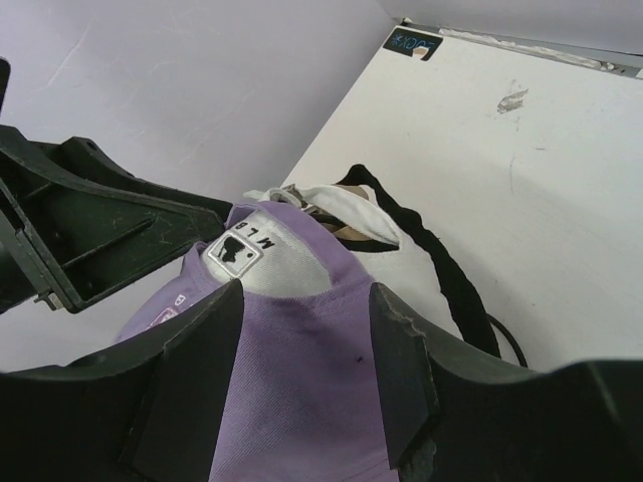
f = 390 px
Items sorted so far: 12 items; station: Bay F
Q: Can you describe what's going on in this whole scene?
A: Black gripper fingers reach in from the bottom of the view toward a bunched-up purple fabric item, with a pale patch marked MLB, lying on a white surface. Another black gripper-like part comes in from the left and touches the fabric. A white piece and a dark strap or band lie beside it.
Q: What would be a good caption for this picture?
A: Black grippers close in on a piece of purple fabric on a white surface.
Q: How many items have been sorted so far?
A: 12 items
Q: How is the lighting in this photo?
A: The lighting is soft and fairly dim, giving the pale surfaces a greyish look.
Q: Say whether the point at (168, 59) sits closer to the lens than the point at (301, 402) does.
A: No
